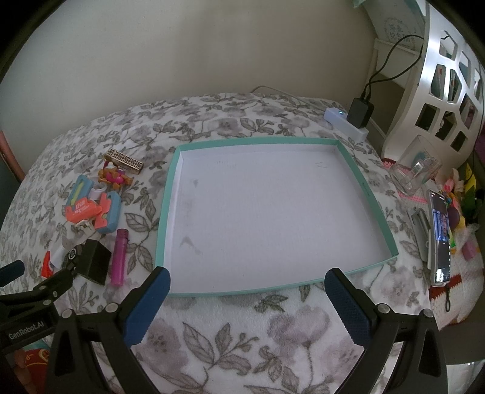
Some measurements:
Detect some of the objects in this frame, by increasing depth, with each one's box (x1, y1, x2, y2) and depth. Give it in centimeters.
black box: [73, 239, 111, 285], 16.6 cm
pink marker: [111, 229, 129, 286], 19.3 cm
red plastic toy: [94, 193, 111, 230], 21.5 cm
white tray: [155, 137, 397, 295], 24.1 cm
small toy figure: [98, 160, 133, 191], 24.7 cm
black power adapter: [346, 98, 374, 129], 30.7 cm
white power strip: [324, 107, 368, 143], 36.1 cm

